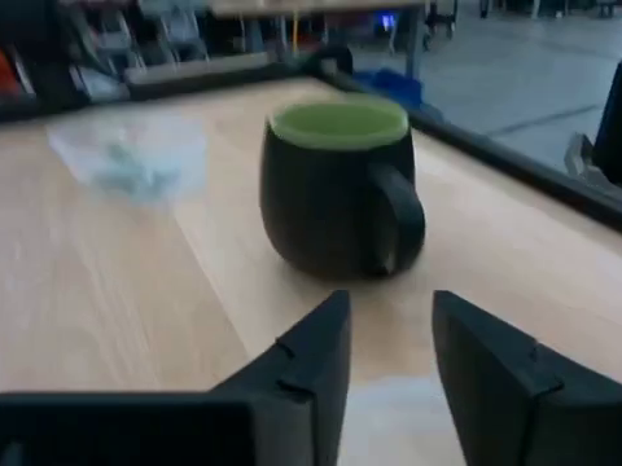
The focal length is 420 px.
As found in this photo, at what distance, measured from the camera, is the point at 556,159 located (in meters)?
2.196

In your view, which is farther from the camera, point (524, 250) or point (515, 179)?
point (515, 179)

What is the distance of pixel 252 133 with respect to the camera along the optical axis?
20.57 inches

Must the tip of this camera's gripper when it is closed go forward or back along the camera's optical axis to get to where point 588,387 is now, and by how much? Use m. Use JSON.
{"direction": "back", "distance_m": 0.052}

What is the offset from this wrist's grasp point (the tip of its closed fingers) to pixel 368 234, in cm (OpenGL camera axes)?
(1.4, 1.8, -14.0)

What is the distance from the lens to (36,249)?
343 millimetres

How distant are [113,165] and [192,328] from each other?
0.834 ft

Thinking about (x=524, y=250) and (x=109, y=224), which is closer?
(x=524, y=250)

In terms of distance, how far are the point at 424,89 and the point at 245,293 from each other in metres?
3.262

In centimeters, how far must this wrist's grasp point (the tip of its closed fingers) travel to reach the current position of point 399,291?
18.1

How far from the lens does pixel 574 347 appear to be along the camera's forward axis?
0.235 m

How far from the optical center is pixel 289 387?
59 millimetres

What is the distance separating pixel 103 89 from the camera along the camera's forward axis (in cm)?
60.3

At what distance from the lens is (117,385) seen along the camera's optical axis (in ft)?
0.773

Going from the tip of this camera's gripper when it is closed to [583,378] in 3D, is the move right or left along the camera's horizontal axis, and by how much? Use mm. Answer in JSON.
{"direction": "right", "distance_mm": 20}

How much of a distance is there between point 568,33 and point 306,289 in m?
5.945

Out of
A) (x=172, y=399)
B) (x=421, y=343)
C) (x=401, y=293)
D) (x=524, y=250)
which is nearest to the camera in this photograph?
(x=172, y=399)

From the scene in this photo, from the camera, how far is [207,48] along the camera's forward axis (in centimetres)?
211.5

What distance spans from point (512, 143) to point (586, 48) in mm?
2885

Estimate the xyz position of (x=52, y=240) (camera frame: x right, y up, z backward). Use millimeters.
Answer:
(-204, -6, -352)

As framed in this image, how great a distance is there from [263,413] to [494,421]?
4.9 cm

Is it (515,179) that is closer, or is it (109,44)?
(515,179)

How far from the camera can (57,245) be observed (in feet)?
1.137

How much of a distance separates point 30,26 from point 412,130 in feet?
1.545

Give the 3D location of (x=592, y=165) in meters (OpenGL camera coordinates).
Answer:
(1.312, 0.317, -1.829)

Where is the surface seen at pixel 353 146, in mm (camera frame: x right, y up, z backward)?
(24, 47, -230)

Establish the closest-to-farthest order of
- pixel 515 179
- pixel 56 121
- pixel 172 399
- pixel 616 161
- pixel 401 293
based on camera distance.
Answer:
1. pixel 172 399
2. pixel 401 293
3. pixel 515 179
4. pixel 56 121
5. pixel 616 161
